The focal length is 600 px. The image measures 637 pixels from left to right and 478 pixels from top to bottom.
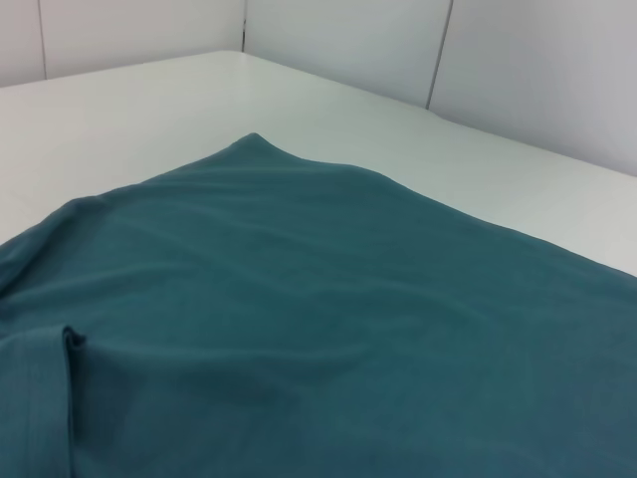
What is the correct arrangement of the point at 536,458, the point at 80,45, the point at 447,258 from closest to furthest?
1. the point at 536,458
2. the point at 447,258
3. the point at 80,45

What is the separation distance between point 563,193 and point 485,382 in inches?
14.82

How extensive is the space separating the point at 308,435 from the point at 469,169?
0.472 m

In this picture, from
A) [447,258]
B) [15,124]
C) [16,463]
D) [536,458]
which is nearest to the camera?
[16,463]

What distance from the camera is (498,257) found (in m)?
0.540

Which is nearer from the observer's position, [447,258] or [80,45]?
[447,258]

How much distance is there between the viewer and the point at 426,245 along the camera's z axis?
1.777 ft

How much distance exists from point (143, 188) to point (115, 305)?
17.8cm

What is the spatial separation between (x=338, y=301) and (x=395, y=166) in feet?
0.972

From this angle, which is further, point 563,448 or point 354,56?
point 354,56

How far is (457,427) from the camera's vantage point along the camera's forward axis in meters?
0.355

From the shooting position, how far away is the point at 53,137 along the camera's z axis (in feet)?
2.139

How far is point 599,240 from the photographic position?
60.0cm

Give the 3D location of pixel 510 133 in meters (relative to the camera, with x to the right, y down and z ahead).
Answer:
(0.260, -0.151, 0.852)

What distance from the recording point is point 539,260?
0.543 metres

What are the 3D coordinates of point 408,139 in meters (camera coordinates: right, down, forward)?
(0.110, -0.133, 0.790)

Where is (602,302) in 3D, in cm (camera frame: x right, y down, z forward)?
(22.7, 5.0, 49.7)

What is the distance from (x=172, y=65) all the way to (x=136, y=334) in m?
0.671

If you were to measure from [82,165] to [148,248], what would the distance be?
0.178 m

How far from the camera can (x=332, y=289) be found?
1.518ft

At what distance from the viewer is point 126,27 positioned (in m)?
0.903

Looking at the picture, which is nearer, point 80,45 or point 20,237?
point 20,237

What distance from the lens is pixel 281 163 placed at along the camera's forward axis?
0.656 m
